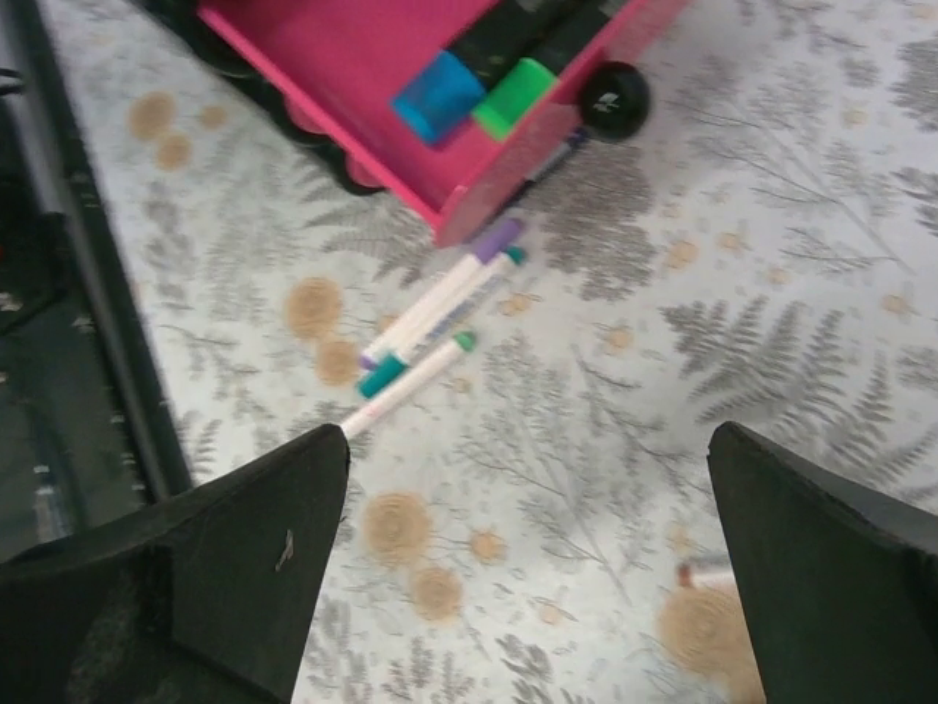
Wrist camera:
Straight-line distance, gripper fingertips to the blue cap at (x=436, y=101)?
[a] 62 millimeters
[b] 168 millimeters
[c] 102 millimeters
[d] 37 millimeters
[b]
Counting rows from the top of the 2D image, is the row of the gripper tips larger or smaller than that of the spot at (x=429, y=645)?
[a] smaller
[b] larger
[a]
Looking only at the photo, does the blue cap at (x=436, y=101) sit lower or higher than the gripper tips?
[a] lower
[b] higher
[b]
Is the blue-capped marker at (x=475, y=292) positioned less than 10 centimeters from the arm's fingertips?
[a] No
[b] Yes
[a]
